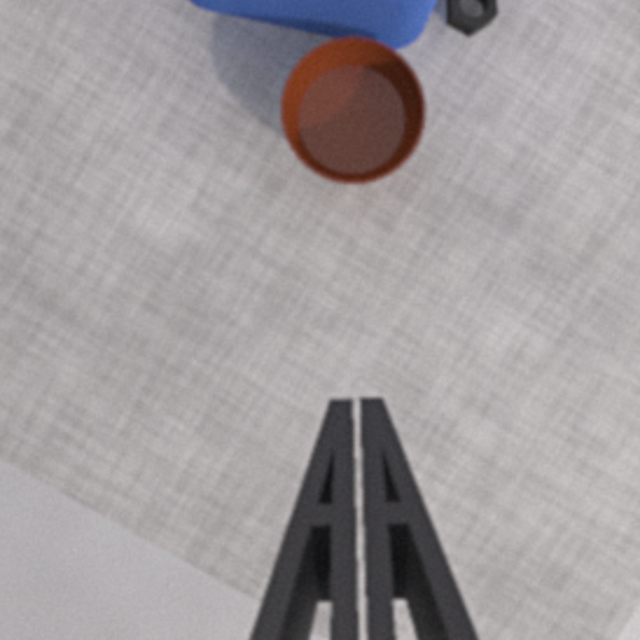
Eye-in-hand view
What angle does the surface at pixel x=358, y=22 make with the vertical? approximately 0 degrees
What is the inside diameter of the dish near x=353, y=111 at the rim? approximately 5.5 centimeters
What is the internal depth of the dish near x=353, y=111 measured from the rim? approximately 1.5 centimeters
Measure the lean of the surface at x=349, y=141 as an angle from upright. approximately 90 degrees
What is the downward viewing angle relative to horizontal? approximately 82 degrees
